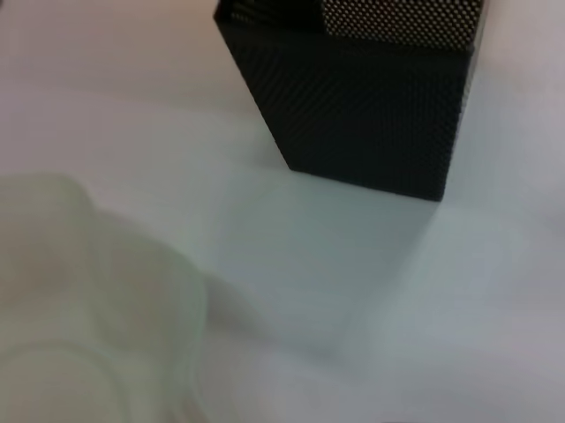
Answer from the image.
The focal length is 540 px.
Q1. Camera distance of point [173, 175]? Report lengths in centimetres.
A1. 27.1

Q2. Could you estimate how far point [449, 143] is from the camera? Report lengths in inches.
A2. 7.2

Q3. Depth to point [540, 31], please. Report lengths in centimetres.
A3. 24.9

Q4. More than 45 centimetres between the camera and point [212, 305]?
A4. no

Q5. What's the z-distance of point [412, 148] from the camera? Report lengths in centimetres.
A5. 19.5

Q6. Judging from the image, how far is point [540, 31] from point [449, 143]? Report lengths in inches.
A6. 4.3

